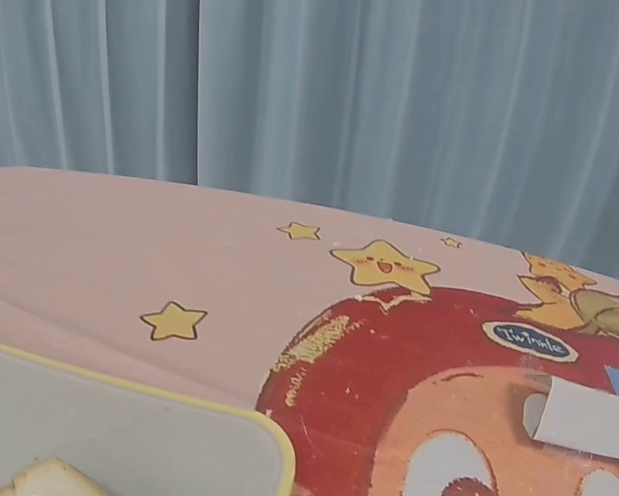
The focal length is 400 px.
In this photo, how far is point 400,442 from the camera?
0.520ft

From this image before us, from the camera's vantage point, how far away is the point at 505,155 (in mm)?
783

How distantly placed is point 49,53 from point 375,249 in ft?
3.564

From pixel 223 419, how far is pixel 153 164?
94.4 cm

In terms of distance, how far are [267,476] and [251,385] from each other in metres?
0.051

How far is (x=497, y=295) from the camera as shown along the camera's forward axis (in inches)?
11.31

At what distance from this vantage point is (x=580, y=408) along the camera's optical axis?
0.509 feet

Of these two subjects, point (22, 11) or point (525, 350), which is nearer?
point (525, 350)

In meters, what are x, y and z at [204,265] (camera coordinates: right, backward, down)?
(-0.072, -0.270, 0.011)

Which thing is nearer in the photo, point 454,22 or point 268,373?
point 268,373

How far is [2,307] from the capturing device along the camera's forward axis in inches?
7.78

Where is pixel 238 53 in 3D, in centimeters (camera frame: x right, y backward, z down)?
(-13.8, -81.8, -41.8)

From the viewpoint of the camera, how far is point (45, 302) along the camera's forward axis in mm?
209

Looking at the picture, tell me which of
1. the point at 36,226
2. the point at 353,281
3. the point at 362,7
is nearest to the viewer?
the point at 353,281

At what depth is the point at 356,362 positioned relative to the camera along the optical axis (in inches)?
7.94

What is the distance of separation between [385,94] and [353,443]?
2.552 ft

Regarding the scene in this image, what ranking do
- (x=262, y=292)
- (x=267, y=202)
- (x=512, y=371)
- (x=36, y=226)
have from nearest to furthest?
(x=512, y=371)
(x=262, y=292)
(x=36, y=226)
(x=267, y=202)

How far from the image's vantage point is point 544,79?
27.81 inches

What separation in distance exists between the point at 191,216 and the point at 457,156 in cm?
64.1

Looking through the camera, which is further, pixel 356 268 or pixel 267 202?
pixel 267 202

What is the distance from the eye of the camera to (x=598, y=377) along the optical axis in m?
0.217

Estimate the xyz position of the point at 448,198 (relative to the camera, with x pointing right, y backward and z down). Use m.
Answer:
(0.293, -0.852, -0.107)

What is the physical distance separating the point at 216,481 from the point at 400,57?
81.5 cm
